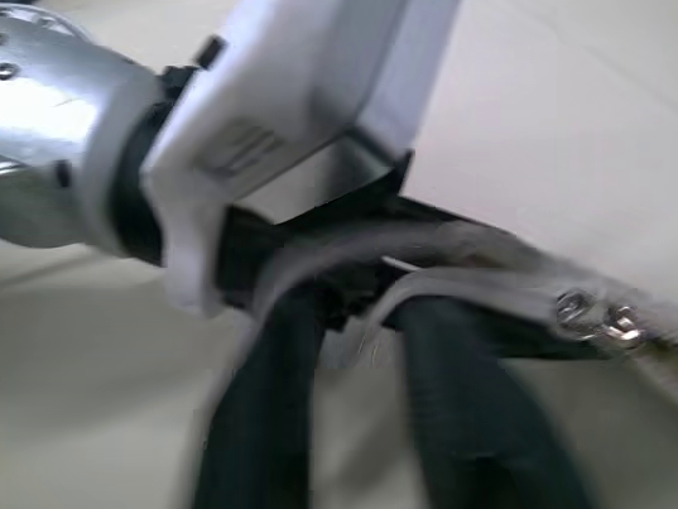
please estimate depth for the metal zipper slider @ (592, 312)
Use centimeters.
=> 10.6 cm
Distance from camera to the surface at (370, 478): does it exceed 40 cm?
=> no
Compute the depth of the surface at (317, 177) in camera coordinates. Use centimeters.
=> 9.6 cm
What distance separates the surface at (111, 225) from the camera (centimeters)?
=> 12.8 cm
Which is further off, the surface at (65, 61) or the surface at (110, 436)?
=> the surface at (110, 436)
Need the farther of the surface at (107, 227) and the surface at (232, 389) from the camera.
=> the surface at (107, 227)
